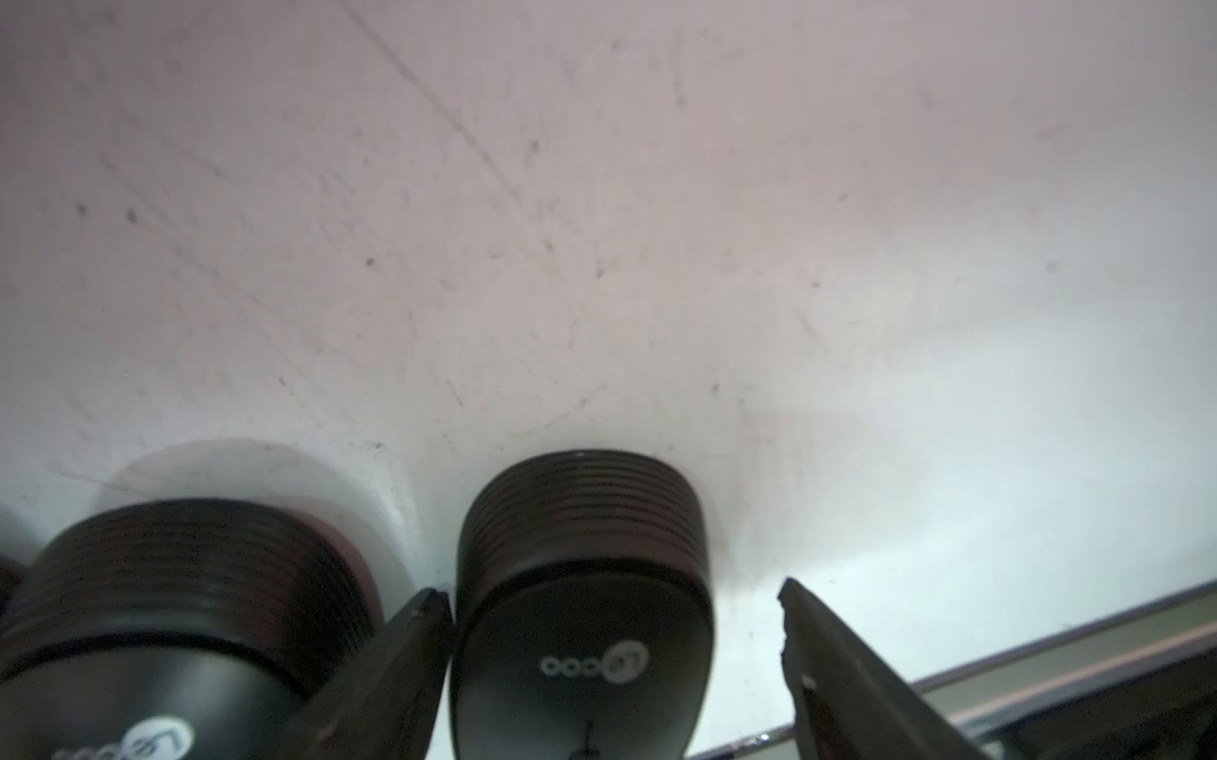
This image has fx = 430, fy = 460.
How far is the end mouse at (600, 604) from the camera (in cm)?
9.2
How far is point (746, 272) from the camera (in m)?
0.104
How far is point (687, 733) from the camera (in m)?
0.101
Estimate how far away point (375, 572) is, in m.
0.106
